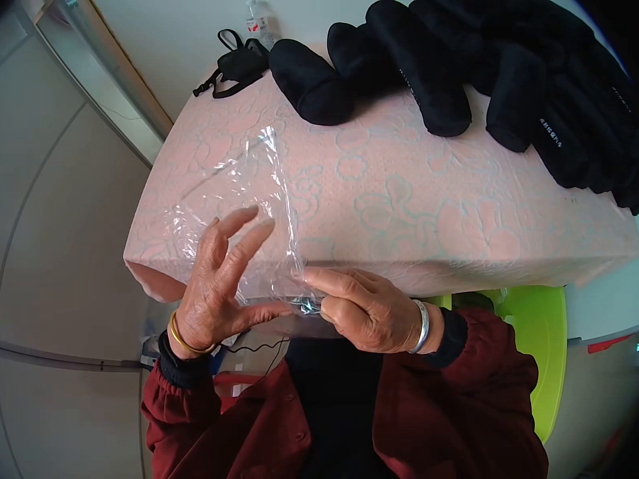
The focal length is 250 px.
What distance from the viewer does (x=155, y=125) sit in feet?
3.088

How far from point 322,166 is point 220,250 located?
273 millimetres

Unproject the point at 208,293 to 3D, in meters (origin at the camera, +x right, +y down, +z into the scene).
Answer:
(-0.099, 0.048, 0.201)

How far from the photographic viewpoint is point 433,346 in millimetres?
231

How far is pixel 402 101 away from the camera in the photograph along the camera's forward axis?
493mm

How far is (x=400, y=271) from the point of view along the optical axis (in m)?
0.389

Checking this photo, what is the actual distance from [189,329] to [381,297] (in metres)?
0.189

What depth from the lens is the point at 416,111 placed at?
474mm

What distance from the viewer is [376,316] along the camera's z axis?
7.83 inches

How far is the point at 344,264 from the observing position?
359 millimetres

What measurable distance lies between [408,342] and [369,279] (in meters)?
0.082

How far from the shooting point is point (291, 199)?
402 mm

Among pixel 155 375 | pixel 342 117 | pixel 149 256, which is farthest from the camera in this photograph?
pixel 342 117

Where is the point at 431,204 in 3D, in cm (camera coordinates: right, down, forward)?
(18.7, -5.8, 37.6)

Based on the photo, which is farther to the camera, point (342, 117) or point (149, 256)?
point (342, 117)

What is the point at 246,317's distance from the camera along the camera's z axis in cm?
22.9

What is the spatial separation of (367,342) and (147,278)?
1.639 feet

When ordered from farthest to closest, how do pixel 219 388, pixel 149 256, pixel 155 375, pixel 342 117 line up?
1. pixel 219 388
2. pixel 342 117
3. pixel 149 256
4. pixel 155 375

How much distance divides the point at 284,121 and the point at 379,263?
360mm

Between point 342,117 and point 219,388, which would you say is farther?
point 219,388

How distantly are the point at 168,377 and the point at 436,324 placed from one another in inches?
12.30

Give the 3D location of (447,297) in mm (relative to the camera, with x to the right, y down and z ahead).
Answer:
(353, 152, 593)
